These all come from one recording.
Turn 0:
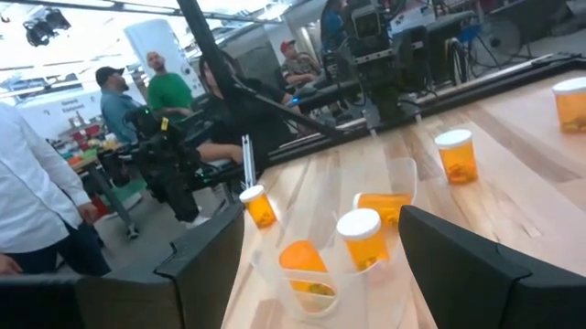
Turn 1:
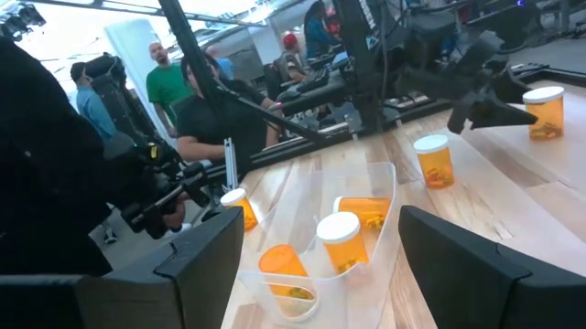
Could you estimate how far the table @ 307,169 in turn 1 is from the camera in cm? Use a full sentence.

From the lens, the table @ 307,169 in turn 1 is about 68.1 cm away.

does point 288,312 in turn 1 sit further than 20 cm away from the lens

yes

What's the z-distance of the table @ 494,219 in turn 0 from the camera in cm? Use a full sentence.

The z-distance from the camera to the table @ 494,219 in turn 0 is 32.7 cm.

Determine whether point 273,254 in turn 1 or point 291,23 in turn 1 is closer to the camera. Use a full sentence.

The nearer to the camera, of point 273,254 in turn 1 and point 291,23 in turn 1, is point 273,254 in turn 1.

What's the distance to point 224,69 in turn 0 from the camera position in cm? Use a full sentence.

Point 224,69 in turn 0 has a depth from the camera of 73.7 cm.

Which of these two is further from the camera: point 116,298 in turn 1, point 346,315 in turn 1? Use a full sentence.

Of the two, point 116,298 in turn 1 and point 346,315 in turn 1, the farther is point 346,315 in turn 1.

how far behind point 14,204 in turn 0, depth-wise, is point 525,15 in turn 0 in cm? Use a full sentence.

Behind point 14,204 in turn 0, at a greater camera distance, sits point 525,15 in turn 0, by 214.5 cm.

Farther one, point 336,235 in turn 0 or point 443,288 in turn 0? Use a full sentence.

In terms of distance to the camera, between point 336,235 in turn 0 and point 443,288 in turn 0 the larger belongs to point 336,235 in turn 0.

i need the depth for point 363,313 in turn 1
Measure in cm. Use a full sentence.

The camera is separated from point 363,313 in turn 1 by 28.3 cm.

